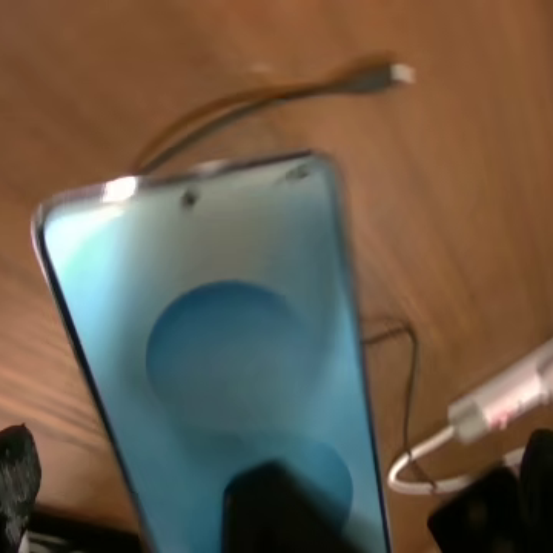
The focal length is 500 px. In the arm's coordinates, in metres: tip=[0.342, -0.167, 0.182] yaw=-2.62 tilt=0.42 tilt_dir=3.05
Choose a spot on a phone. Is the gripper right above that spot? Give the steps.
Phone: pixel (195, 261)
Going straight down, the gripper lands at: (232, 326)
Gap right in the image ≈ -0.006 m
Gap up in the image ≈ 0.016 m
Image right, in the arm's axes = (cos(yaw), sin(yaw)) = (cos(-2.62), sin(-2.62)) = (-0.867, -0.498)
Image up, in the arm's axes = (-sin(yaw), cos(yaw)) = (0.498, -0.867)
Move = gap right × image right + gap up × image up = -0.006 × (-0.867, -0.498) + 0.016 × (0.498, -0.867) = (0.013, -0.011) m
New position = tip + move = (0.342, -0.167) + (0.013, -0.011) = (0.355, -0.178) m
Distance to move = √(0.013² + (-0.011)²) = 0.017 m
Lined up (within 0.02 m)? 0.017 < 0.02, so yes
